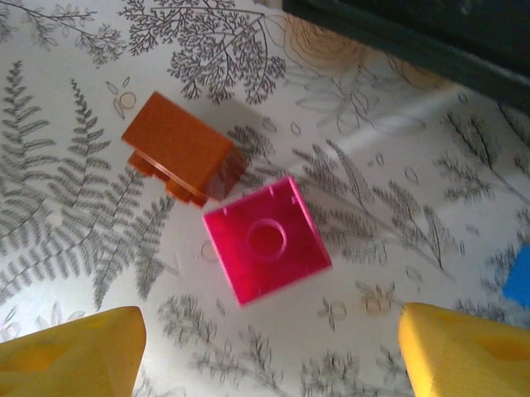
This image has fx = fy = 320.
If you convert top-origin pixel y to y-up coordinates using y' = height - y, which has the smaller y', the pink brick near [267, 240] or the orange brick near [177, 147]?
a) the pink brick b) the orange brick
a)
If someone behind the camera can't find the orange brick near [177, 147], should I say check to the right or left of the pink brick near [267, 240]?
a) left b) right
a)
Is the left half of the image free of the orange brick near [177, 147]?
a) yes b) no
b)
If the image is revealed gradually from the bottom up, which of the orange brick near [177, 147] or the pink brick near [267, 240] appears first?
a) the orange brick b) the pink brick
b)
